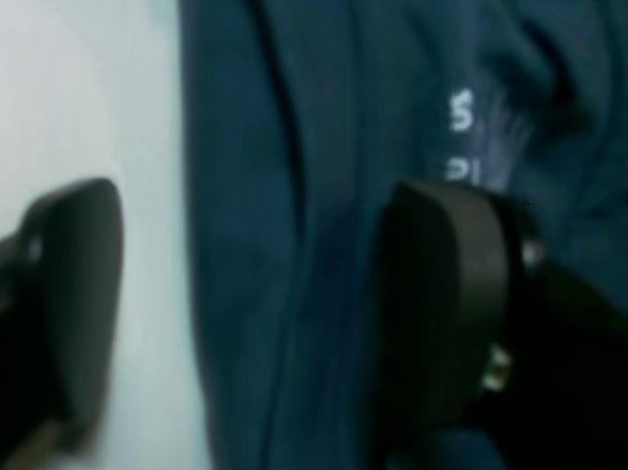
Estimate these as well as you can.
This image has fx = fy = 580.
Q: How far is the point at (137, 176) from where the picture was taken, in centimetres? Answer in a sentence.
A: The distance between the lens and the point at (137, 176) is 12.3 centimetres.
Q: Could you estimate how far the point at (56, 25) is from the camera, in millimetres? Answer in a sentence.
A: From where the picture was taken, the point at (56, 25) is about 118 millimetres away.
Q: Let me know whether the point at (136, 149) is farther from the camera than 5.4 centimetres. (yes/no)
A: yes
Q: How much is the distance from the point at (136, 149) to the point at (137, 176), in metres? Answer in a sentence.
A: The real-world distance between the point at (136, 149) and the point at (137, 176) is approximately 0.006 metres.
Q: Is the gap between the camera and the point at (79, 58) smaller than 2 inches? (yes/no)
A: no
